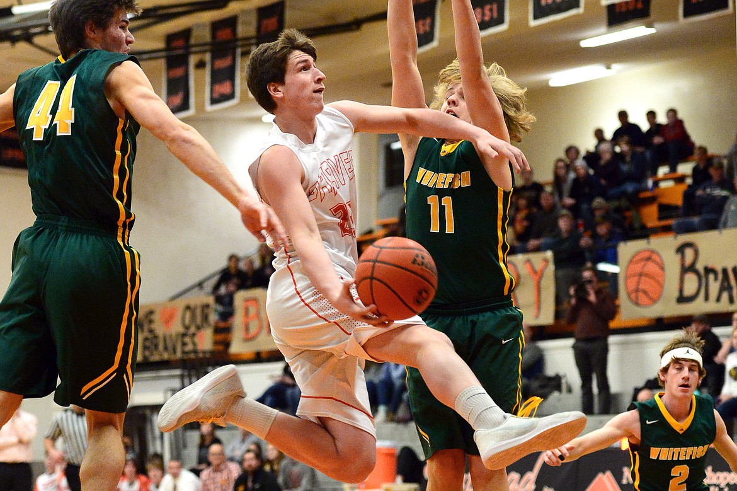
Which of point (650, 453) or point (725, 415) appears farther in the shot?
point (725, 415)

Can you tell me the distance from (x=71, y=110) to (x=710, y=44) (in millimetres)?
15187

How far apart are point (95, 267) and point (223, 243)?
55.4ft

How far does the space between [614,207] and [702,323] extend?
424 cm

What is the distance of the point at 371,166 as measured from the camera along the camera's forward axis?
20.3 metres

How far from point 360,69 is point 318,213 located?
42.2 ft

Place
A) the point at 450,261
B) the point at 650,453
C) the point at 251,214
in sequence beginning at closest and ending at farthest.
the point at 251,214, the point at 450,261, the point at 650,453

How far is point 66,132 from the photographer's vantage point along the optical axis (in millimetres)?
3479

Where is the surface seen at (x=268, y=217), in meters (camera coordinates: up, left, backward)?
(0.09, 0.32, -2.98)

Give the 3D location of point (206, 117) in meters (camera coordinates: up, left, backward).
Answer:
(2.66, 3.36, -19.36)

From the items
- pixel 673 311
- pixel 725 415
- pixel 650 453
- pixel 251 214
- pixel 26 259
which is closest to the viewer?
pixel 251 214

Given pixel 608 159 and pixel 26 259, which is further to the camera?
pixel 608 159

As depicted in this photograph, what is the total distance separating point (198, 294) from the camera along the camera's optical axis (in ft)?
63.8

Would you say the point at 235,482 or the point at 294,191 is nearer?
the point at 294,191

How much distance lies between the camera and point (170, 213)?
63.7 ft

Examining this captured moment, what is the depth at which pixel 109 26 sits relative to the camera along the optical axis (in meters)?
3.61

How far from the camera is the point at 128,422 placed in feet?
50.6

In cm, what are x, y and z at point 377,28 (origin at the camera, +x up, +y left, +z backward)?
(361, -15, -1550)

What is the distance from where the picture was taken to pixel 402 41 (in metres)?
4.45

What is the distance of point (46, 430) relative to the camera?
59.5ft

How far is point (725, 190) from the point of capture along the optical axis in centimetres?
1266

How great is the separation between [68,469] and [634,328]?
700cm

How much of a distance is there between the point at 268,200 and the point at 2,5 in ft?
42.1
